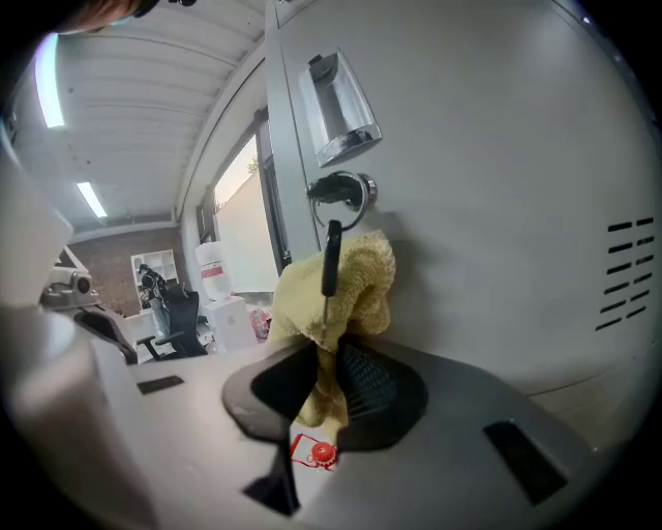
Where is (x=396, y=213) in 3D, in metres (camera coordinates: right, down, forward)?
(0.034, -0.023, 0.075)

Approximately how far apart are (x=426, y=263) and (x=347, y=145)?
0.263 feet

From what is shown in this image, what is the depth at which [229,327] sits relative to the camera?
3.338 ft

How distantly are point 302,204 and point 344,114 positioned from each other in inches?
2.64

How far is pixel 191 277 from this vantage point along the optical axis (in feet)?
9.358

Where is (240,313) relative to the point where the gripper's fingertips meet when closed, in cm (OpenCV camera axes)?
(-71.1, 37.3, 100.1)

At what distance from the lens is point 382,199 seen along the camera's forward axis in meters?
0.078

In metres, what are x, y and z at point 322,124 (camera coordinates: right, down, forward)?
(-0.006, -0.092, 0.087)

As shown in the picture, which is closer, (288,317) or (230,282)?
(288,317)

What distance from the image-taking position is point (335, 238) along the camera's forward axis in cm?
7.9

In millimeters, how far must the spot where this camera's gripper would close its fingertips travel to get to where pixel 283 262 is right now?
1176

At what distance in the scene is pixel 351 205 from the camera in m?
0.087

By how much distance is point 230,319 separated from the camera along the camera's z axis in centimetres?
103.8

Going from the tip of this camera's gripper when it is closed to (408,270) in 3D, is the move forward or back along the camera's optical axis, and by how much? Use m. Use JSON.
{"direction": "back", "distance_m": 0.030}

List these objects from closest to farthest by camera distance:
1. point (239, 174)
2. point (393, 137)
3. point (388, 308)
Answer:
1. point (393, 137)
2. point (388, 308)
3. point (239, 174)

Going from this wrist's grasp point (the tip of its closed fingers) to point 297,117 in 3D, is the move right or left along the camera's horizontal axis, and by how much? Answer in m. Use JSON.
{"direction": "left", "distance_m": 0.020}

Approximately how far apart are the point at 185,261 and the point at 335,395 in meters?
4.291

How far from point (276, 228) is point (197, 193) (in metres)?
2.534

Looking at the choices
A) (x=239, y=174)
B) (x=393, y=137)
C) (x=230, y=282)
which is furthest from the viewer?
(x=239, y=174)

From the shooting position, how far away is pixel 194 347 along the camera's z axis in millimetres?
1001

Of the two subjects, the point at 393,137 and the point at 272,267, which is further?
the point at 272,267

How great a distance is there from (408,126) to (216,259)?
4.476 ft

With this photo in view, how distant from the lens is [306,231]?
0.360 ft

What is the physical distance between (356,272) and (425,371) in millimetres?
60

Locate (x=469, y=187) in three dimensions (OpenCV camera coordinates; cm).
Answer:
(6.2, -3.2, 5.3)

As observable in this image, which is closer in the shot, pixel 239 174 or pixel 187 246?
pixel 239 174

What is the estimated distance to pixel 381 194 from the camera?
0.078 meters
